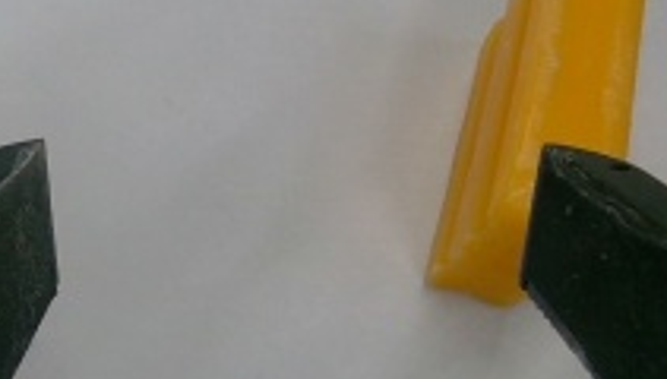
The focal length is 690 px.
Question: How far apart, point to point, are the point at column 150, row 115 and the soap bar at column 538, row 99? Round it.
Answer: approximately 13 centimeters

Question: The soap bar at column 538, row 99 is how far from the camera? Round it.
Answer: approximately 19 centimeters

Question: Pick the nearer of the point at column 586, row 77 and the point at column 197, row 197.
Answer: the point at column 586, row 77

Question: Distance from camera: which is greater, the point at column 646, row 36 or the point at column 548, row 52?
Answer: the point at column 646, row 36

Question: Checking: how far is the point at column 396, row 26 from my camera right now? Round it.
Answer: approximately 28 centimeters

